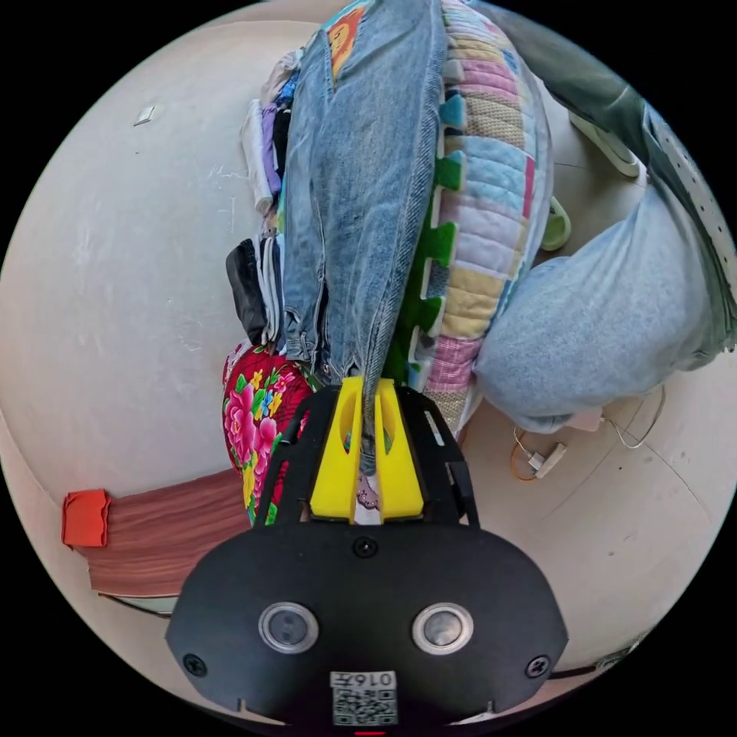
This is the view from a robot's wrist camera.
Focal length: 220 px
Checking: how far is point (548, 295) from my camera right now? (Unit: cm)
20.0 cm.
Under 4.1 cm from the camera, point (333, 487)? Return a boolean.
False
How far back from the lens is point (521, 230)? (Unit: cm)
20.8 cm.
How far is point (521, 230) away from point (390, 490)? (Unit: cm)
33.4 cm.
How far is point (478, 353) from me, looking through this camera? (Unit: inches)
11.6 in.
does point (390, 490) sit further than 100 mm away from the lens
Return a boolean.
False
